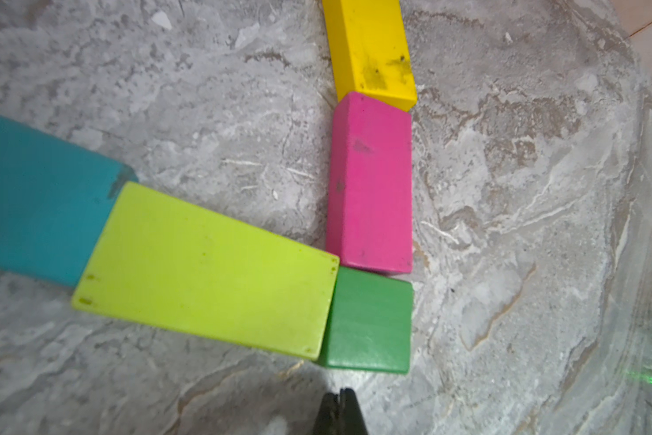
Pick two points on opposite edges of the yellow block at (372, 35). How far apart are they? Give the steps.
Physical size ≈ 3.2 cm
Opposite edges: (329, 43), (404, 30)
Size in pixels = √((404 − 329)² + (43 − 30)²) = 76 px
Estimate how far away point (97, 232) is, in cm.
6.7
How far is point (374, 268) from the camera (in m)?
0.097
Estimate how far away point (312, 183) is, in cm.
10.9
